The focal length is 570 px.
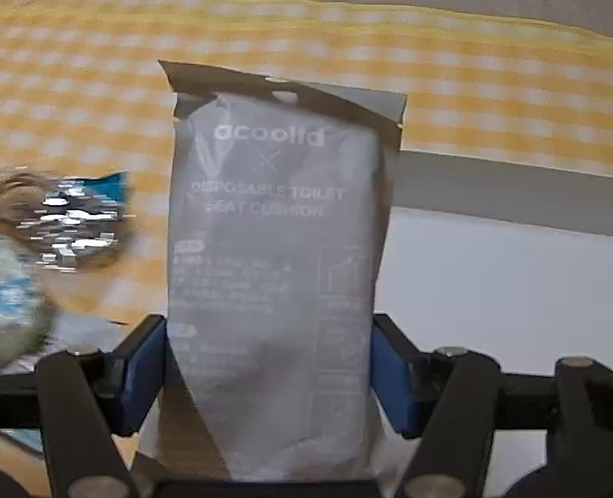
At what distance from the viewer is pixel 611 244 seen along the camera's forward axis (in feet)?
1.13

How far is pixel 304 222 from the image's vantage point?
0.450 ft

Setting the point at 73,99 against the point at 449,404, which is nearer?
the point at 449,404

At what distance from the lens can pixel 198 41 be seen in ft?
1.74

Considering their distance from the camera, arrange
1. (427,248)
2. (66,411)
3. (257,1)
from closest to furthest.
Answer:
(66,411), (427,248), (257,1)

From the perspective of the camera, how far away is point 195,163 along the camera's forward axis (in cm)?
14.2

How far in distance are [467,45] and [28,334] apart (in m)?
0.43

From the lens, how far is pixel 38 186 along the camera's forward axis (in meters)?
0.39

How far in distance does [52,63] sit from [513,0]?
48.6cm

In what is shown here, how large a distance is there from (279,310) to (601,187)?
0.906 ft

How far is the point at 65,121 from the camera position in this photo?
0.47 metres

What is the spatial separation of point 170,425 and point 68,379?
0.164 feet

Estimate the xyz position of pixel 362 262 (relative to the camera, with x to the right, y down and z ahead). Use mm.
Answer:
(13, 3, 136)

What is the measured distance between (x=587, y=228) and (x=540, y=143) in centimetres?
9.2

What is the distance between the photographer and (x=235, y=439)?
0.13m

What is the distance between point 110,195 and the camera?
0.40m

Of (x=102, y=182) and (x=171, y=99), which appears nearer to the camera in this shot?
(x=102, y=182)

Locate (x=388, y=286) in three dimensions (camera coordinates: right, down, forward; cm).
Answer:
(4.9, 2.3, 34.5)

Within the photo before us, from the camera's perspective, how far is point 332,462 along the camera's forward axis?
0.13m

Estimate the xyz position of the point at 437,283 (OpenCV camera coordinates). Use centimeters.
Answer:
(7.9, 2.2, 34.3)

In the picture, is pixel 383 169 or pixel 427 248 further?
pixel 427 248

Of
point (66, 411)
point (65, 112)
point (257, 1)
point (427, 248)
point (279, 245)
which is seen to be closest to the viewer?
point (66, 411)

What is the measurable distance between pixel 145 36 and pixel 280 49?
0.14 m
